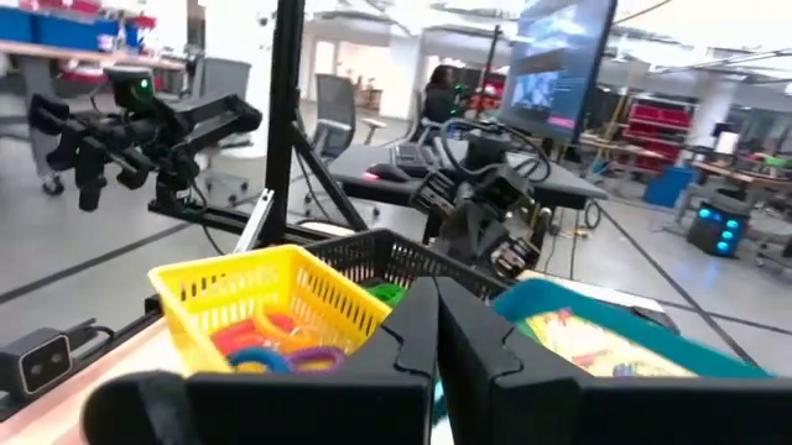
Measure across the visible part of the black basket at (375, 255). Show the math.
Real size ≈ 14.6 cm
Edge pixels: (307, 249), (469, 268)
Size in the image = sqrt((469 - 307)^2 + (268 - 249)^2) = 163 px
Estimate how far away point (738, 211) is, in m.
4.10
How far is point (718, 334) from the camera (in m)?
2.64
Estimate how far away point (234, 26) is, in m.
3.73
